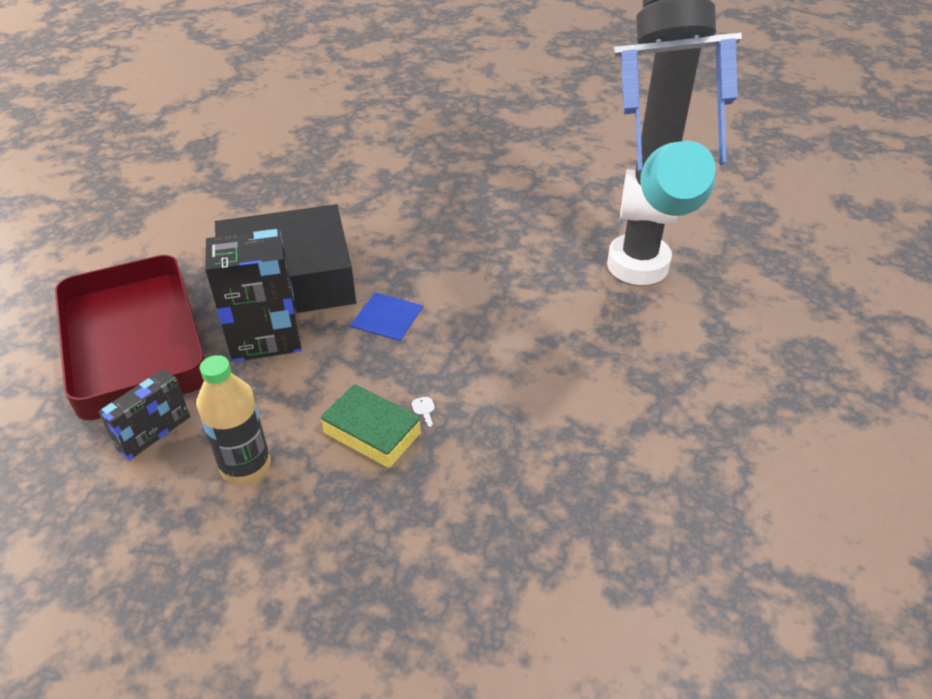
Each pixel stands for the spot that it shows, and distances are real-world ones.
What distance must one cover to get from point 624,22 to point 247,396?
4.776ft

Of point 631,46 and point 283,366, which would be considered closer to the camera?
point 631,46

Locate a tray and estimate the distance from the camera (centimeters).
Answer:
(125, 332), 114.5 centimeters

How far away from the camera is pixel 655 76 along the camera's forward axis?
1025mm

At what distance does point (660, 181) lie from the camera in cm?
73.3

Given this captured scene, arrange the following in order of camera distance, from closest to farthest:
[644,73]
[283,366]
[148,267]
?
1. [283,366]
2. [148,267]
3. [644,73]

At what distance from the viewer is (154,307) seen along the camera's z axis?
118.3cm

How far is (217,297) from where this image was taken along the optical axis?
102.5 centimetres

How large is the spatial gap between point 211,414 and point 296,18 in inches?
54.32

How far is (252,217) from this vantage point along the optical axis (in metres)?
1.23

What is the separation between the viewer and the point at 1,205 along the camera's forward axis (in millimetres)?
1377

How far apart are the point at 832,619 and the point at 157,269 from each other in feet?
3.33

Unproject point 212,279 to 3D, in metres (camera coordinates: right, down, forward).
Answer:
(-0.315, -0.086, 1.005)

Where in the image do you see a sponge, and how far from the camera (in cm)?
(371, 425), 98.3 cm

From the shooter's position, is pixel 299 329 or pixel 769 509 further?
pixel 299 329

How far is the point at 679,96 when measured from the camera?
1026 mm

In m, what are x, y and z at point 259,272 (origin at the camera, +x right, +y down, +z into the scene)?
(-0.259, -0.096, 1.013)

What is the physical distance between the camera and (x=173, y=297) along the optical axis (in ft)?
3.93

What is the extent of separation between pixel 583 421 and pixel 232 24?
142.3 cm
